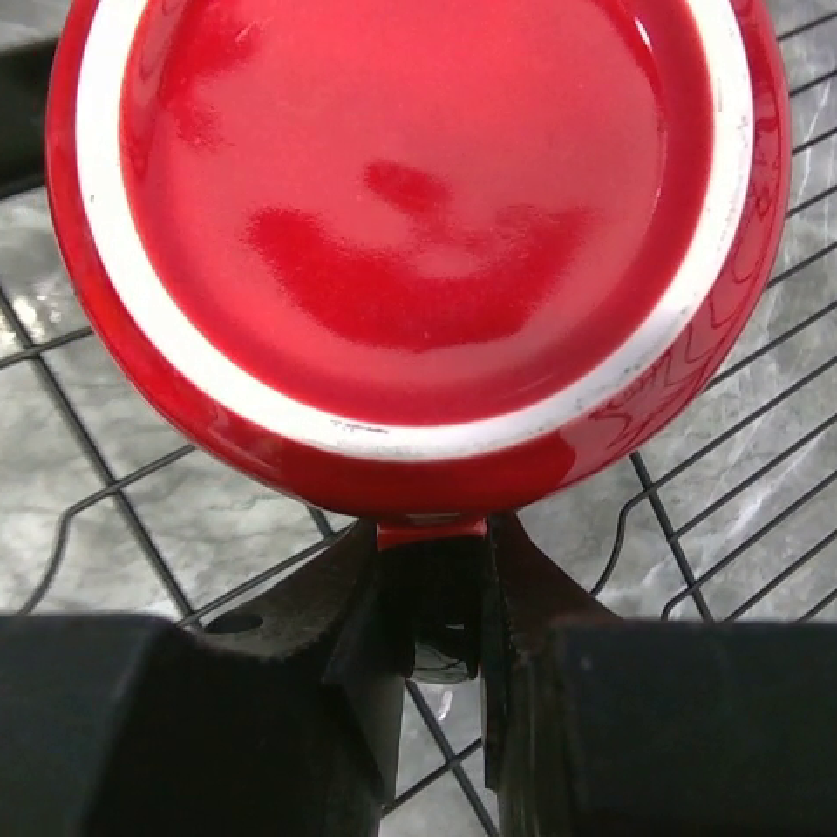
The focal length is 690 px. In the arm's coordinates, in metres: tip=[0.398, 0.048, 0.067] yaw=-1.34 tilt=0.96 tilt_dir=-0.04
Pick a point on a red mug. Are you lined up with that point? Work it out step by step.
Red mug: at (417, 257)
Spot straight below the gripper: (391, 485)
Gap right in the image ≈ -0.025 m, ignoring height (the point only appears right of the landing spot because of the viewpoint)
Gap up in the image ≈ 0.034 m
Image right, in the arm's axes = (cos(yaw), sin(yaw)) = (cos(-1.34), sin(-1.34)) = (0.229, -0.973)
Image up, in the arm's axes = (-sin(yaw), cos(yaw)) = (0.973, 0.229)
Move = gap right × image right + gap up × image up = -0.025 × (0.229, -0.973) + 0.034 × (0.973, 0.229) = (0.027, 0.032) m
New position = tip + move = (0.398, 0.048) + (0.027, 0.032) = (0.425, 0.080) m
Distance to move = √(0.027² + 0.032²) = 0.042 m
Lined up (within 0.02 m)? 0.042 ≥ 0.02, so no
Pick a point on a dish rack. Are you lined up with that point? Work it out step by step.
Dish rack: at (829, 487)
Spot straight below the gripper: (391, 485)
Gap right in the image ≈ 0.154 m
Gap up in the image ≈ -0.004 m
Image right, in the arm's axes = (cos(yaw), sin(yaw)) = (cos(-1.34), sin(-1.34)) = (0.229, -0.973)
Image up, in the arm's axes = (-sin(yaw), cos(yaw)) = (0.973, 0.229)
Move = gap right × image right + gap up × image up = 0.154 × (0.229, -0.973) + (-0.004) × (0.973, 0.229) = (0.031, -0.151) m
New position = tip + move = (0.398, 0.048) + (0.031, -0.151) = (0.429, -0.103) m
Distance to move = √(0.031² + (-0.151)²) = 0.154 m
Lined up (within 0.02 m)? 0.154 ≥ 0.02, so no
